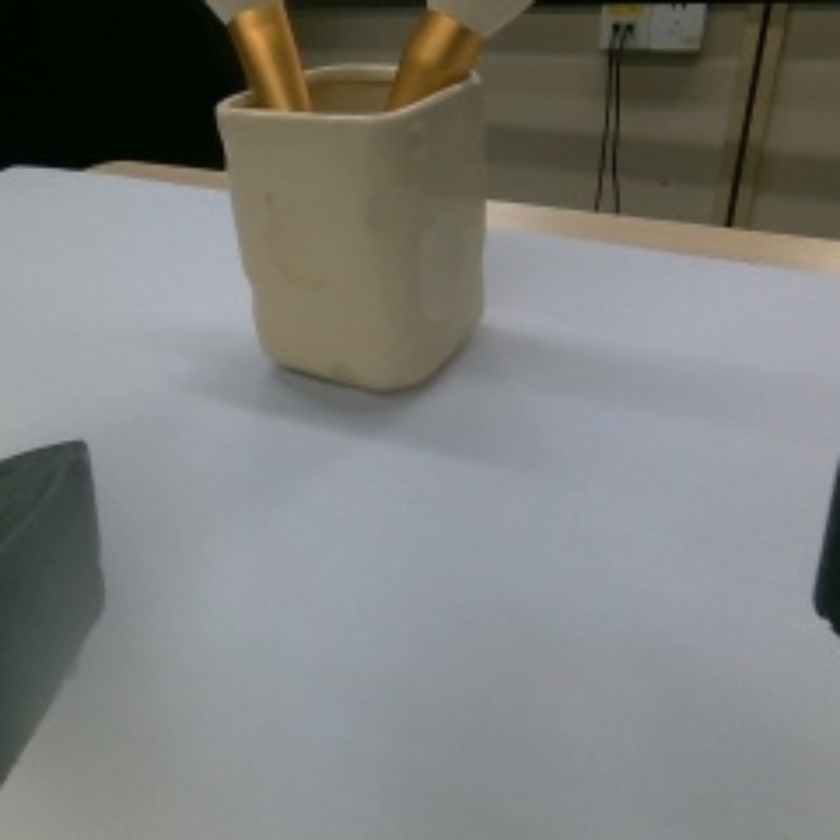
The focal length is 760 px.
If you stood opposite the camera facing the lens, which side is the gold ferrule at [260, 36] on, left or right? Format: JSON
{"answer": "right"}
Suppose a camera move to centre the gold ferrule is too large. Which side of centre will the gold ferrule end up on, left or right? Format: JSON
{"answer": "right"}
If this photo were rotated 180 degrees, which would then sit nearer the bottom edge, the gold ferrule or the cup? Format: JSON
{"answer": "the gold ferrule"}
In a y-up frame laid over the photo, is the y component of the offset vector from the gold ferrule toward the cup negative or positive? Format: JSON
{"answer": "negative"}
